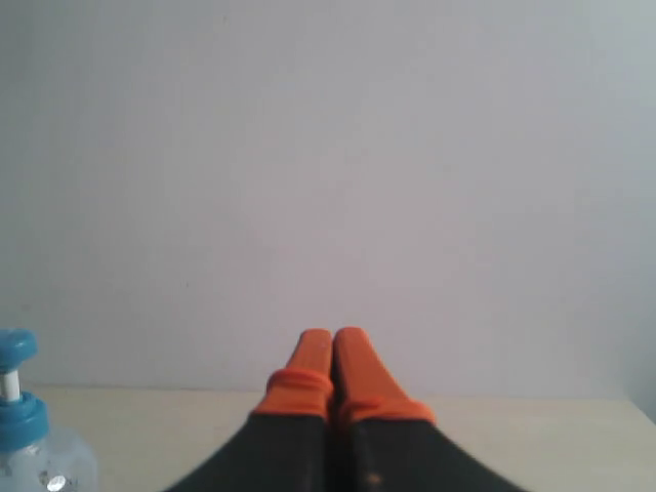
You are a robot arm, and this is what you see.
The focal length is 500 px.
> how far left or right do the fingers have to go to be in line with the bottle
0.165 metres to the left.
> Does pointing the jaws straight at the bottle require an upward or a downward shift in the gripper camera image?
Down.
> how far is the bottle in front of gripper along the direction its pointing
0.133 metres.
